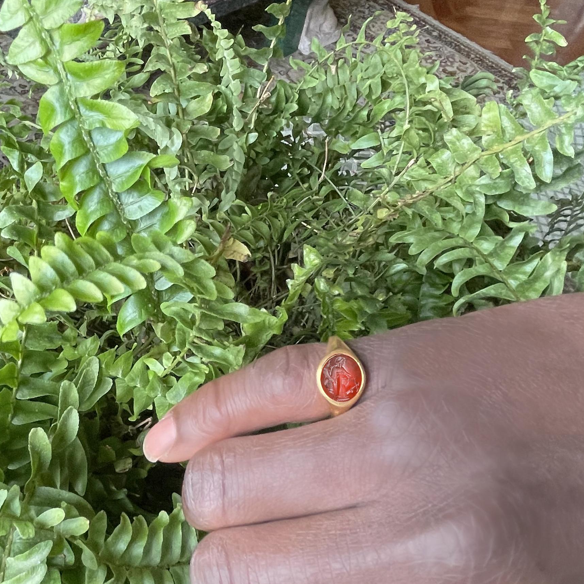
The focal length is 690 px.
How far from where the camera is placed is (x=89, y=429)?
0.45 meters

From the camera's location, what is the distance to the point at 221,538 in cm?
32

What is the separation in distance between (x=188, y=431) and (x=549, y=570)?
186mm

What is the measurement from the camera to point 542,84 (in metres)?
0.44

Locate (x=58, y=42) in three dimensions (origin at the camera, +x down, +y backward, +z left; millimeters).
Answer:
(-110, -311, 103)

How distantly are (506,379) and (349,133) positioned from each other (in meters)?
0.27

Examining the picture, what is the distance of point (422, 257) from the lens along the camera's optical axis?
1.48ft

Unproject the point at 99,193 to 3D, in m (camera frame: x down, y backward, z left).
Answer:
(-0.05, -0.35, 0.10)

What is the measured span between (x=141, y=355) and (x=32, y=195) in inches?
5.2

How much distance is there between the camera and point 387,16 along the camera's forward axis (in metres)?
2.61

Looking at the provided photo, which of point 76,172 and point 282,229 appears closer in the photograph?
point 76,172

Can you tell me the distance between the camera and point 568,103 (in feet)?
1.39

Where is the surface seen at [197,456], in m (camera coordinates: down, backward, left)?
(0.08, -0.34, 0.05)

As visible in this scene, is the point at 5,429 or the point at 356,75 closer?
the point at 5,429

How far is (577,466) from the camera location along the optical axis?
0.33m

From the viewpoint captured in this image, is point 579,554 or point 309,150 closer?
point 579,554

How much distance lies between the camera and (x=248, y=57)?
616mm

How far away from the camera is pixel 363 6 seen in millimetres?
2678

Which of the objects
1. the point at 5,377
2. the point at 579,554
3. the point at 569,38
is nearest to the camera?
the point at 579,554

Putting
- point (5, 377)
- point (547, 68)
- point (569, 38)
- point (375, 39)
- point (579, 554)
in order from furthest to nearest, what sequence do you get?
point (569, 38) → point (375, 39) → point (547, 68) → point (5, 377) → point (579, 554)

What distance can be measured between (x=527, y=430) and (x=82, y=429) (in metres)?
0.27

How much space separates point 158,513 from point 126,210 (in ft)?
0.69

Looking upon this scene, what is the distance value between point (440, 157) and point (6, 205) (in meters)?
0.29
